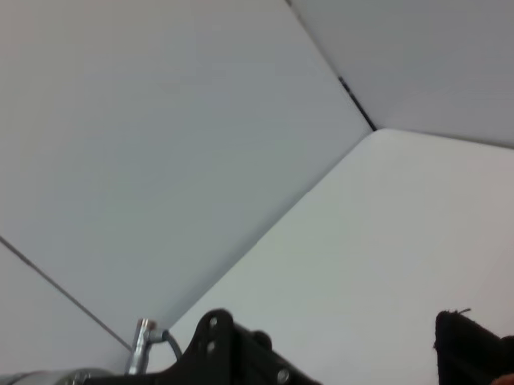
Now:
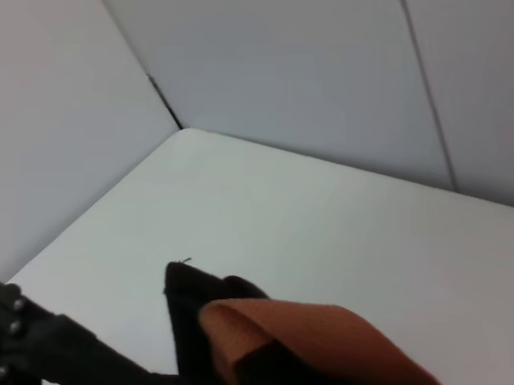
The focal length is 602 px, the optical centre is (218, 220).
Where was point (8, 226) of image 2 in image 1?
[204, 241]
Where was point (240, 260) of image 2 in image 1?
[467, 280]
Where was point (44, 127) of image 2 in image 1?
[235, 140]
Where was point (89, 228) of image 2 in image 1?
[284, 242]
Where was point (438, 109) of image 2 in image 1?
out of view
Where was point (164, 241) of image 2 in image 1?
[370, 257]
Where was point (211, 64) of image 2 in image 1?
[415, 56]
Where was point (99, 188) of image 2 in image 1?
[290, 198]
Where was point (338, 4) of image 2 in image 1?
out of view
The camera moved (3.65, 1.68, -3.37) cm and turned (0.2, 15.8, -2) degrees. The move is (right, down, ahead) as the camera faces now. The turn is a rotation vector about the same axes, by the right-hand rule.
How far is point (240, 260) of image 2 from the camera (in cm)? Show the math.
Same point in image 1: (467, 280)
Lens distortion: small
Corrected for the turn = (467, 280) rotated by (-0.2, -15.8, 2) degrees = (286, 283)
Shift in x = 286 − 240 = 46 px
Pixels from centre = 286 − 218 = 68 px
Depth = (focal length × move right − pixels from centre × move ahead) ÷ shift = (602 × 3.65 − 68 × (-3.37)) ÷ 46 = (2197.3 − (-229.16)) ÷ 46 = 2426.46 ÷ 46 = 52.7 cm
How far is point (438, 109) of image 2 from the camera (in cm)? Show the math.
Same point in image 1: out of view, so can't triangulate
Depth by eye ≈ 45.5 cm
